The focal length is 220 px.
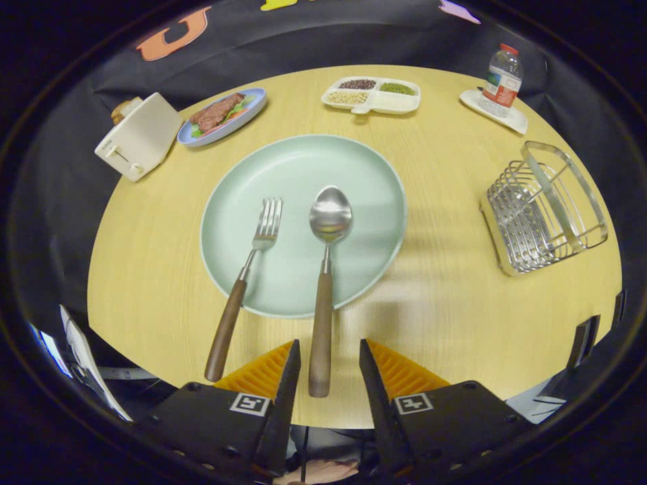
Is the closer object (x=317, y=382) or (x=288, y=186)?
(x=317, y=382)

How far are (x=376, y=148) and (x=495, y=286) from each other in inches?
8.78

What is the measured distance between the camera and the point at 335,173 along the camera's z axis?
0.222m

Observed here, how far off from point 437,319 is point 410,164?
0.190m

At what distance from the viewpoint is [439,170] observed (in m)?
0.211

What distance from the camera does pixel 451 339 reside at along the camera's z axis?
146 mm

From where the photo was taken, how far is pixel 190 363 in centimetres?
17.1

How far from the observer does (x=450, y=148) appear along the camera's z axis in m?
0.220

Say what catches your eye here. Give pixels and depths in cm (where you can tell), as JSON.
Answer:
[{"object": "spoon", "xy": [325, 269], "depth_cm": 17.0}, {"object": "wire cutlery holder", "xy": [542, 209]}, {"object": "white tray", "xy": [512, 119]}, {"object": "pale green plate", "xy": [364, 175], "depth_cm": 21.1}, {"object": "cream toaster", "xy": [138, 137]}, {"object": "water bottle", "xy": [501, 79]}]

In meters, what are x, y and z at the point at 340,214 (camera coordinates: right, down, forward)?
(0.015, -0.030, 0.199)

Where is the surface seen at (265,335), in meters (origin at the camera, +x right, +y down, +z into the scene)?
(-0.054, 0.096, 0.176)

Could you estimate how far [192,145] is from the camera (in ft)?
0.988

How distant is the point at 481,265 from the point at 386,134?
0.715 feet

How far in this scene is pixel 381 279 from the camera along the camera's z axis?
180 millimetres

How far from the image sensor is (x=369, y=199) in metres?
0.202

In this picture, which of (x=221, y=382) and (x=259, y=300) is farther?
(x=259, y=300)

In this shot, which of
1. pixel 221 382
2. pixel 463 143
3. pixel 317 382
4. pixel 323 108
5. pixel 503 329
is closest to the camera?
pixel 221 382

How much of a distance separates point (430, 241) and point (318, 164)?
0.151 m
